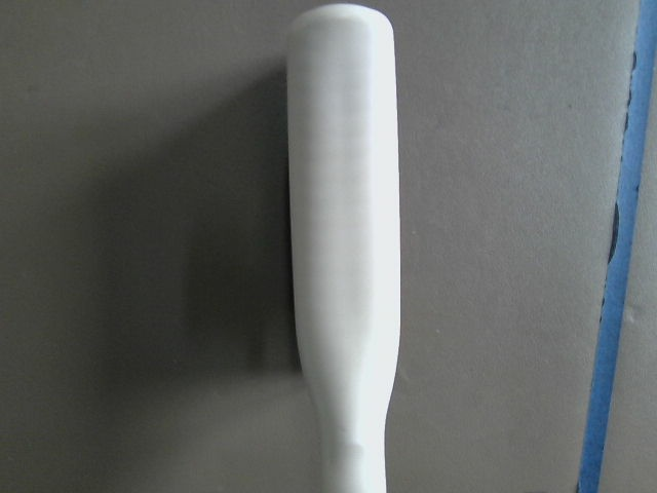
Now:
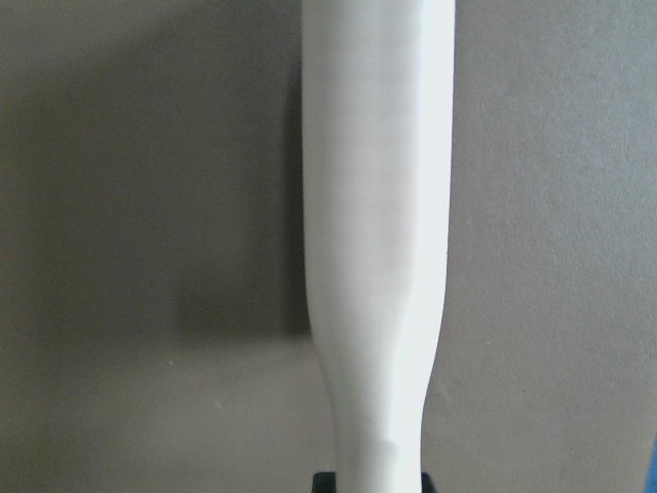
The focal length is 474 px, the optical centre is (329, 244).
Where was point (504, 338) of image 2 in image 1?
[451, 326]
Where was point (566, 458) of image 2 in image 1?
[512, 426]
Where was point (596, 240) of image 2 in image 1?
[521, 241]
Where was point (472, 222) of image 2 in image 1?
[417, 231]
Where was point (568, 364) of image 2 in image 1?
[507, 345]
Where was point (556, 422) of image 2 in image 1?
[501, 395]
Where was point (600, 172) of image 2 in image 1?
[519, 184]
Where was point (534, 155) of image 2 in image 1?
[463, 174]
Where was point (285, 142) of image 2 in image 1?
[262, 176]
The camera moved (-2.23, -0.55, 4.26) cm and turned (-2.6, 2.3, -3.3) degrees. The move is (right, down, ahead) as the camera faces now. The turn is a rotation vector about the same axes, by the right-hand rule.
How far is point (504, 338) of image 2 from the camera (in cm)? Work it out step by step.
In image 1: (451, 326)
Lens distortion: small
Corrected for the turn = (451, 326) rotated by (2.6, -2.3, 3.3) degrees = (426, 310)
Shift in x = 426 - 504 = -78 px
Pixels from centre = 426 - 329 = 97 px
Depth = (focal length * move right - pixels from centre * move ahead) / shift = (474 * (-2.23) - 97 * 4.26) / (-78) = (-1057.02 - 413.22) / (-78) = -1470.24 / (-78) = 18.8 cm
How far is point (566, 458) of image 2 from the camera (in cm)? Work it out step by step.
In image 1: (512, 426)
Lens distortion: small
Corrected for the turn = (512, 426) rotated by (2.6, -2.3, 3.3) degrees = (478, 409)
Shift in x = 478 - 566 = -88 px
Pixels from centre = 478 - 329 = 149 px
Depth = (focal length * move right - pixels from centre * move ahead) / shift = (474 * (-2.23) - 149 * 4.26) / (-88) = (-1057.02 - 634.74) / (-88) = -1691.76 / (-88) = 19.2 cm
